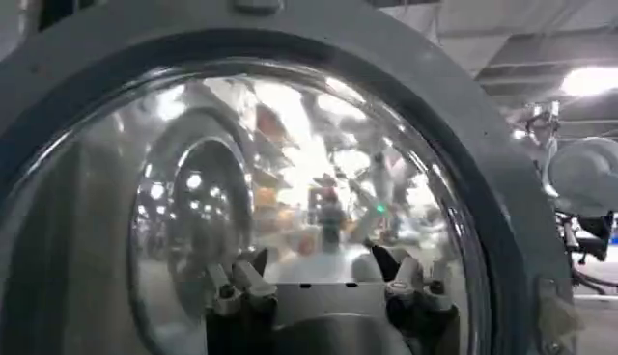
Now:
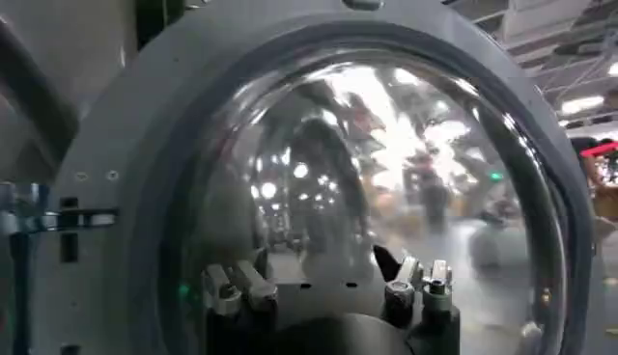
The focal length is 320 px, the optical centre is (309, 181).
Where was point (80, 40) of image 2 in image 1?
out of view
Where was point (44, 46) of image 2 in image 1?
out of view
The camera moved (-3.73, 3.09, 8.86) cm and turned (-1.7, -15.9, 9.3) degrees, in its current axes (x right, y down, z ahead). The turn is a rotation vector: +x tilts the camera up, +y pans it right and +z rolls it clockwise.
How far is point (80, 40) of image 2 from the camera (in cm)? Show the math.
Match in image 1: out of view, so can't triangulate
Depth ≈ 28.4 cm
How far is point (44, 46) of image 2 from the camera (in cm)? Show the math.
Match in image 1: out of view, so can't triangulate
Depth ≈ 25.4 cm
